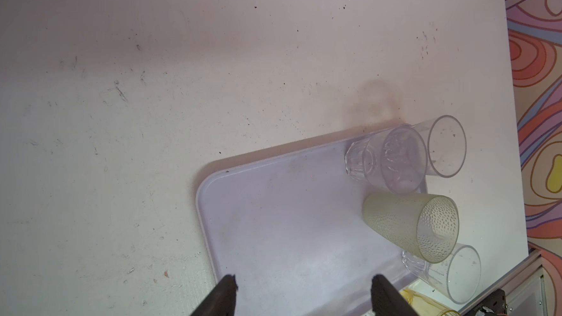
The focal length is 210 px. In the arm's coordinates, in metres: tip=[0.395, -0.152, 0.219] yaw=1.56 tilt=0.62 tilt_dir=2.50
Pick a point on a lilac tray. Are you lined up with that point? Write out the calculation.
Lilac tray: at (287, 235)
Going straight down, the gripper lands at: (241, 212)
Error right in the picture ≈ 0.064 m
Error up in the picture ≈ -0.035 m
Picture right, in the arm's axes = (cos(yaw), sin(yaw)) = (cos(1.56), sin(1.56)) = (0.011, 1.000)
Picture up, in the arm's axes = (-sin(yaw), cos(yaw)) = (-1.000, 0.011)
Move = error right × picture right + error up × picture up = 0.064 × (0.011, 1.000) + (-0.035) × (-1.000, 0.011) = (0.036, 0.064) m
Goal = tip + move = (0.395, -0.152) + (0.036, 0.064) = (0.431, -0.088) m
Distance to move = √(0.036² + 0.064²) = 0.073 m
Lined up (within 0.02 m)? 0.073 ≥ 0.02, so no
